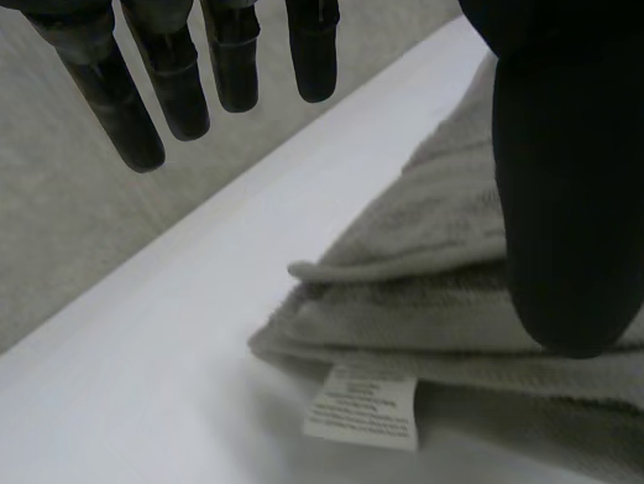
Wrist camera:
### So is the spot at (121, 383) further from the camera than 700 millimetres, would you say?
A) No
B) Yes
A

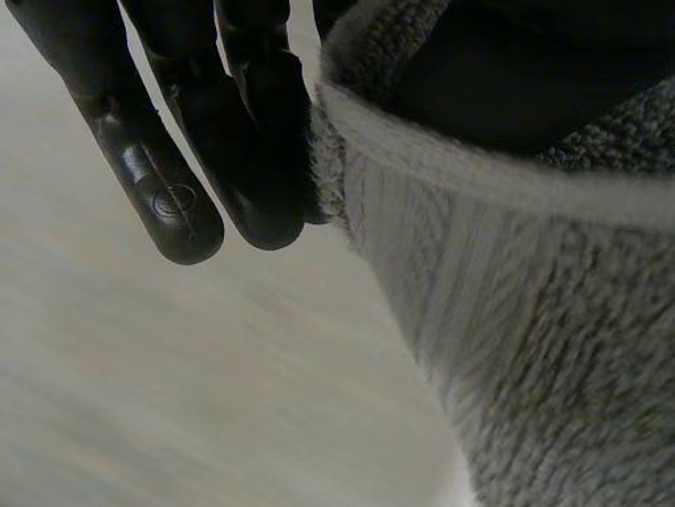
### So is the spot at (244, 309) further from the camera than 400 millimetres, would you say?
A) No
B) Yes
B

